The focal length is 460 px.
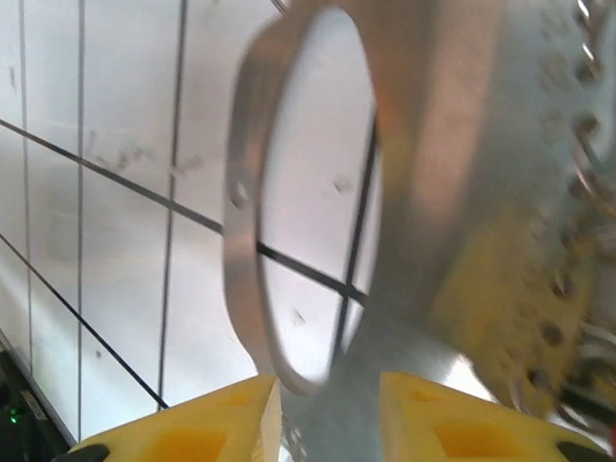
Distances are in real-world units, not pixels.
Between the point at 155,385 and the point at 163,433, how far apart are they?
0.17 meters

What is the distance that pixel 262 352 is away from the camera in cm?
16.5

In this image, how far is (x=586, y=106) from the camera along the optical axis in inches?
3.44

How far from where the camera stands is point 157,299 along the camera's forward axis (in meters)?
0.22

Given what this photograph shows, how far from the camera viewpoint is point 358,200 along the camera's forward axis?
0.421 ft

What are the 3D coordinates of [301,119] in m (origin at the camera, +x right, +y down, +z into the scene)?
(-0.002, -0.034, 0.141)

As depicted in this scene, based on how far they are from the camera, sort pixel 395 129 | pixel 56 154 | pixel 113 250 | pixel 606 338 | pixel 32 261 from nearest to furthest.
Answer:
pixel 606 338 → pixel 395 129 → pixel 113 250 → pixel 56 154 → pixel 32 261

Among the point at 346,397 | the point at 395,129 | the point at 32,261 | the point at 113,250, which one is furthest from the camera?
the point at 32,261

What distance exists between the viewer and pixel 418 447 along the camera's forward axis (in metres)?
0.06

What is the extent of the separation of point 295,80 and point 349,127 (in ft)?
0.09

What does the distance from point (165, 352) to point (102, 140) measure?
0.11m

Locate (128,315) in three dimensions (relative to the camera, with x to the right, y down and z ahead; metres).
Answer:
(-0.093, 0.044, 0.239)

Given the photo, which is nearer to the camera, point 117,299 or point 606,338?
point 606,338

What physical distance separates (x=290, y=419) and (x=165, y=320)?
0.09 meters

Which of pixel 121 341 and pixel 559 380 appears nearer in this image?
pixel 559 380

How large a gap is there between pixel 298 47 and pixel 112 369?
213mm

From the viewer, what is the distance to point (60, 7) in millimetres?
260

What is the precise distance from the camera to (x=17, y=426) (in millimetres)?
355

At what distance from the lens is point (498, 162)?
100 millimetres

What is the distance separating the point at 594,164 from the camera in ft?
0.29

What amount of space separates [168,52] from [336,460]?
0.17 meters

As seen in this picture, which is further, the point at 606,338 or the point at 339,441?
the point at 339,441

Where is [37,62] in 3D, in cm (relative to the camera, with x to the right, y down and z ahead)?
(-17.3, -10.8, 29.4)
